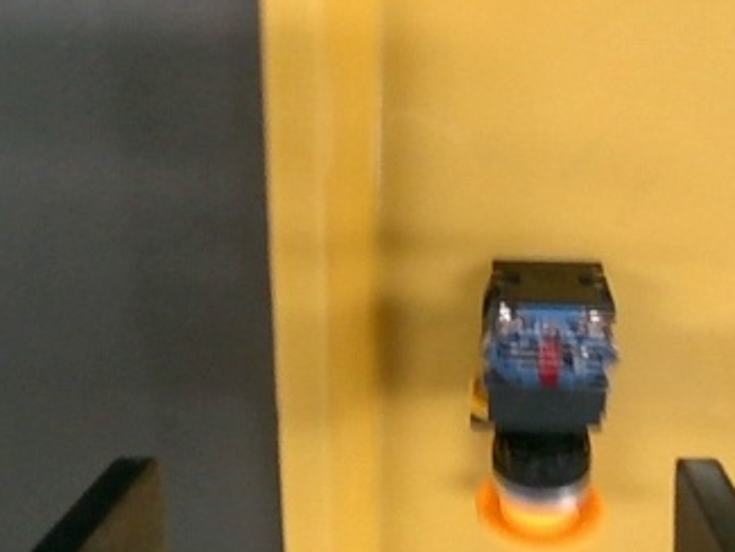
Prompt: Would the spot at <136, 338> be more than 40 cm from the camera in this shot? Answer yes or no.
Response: no

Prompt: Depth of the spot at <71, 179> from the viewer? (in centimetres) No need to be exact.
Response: 26 cm

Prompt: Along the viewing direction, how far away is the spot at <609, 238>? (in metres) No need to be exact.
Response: 0.25 m

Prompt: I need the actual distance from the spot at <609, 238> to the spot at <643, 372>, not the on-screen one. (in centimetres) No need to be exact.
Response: 5 cm

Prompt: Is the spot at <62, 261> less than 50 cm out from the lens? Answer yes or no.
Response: yes

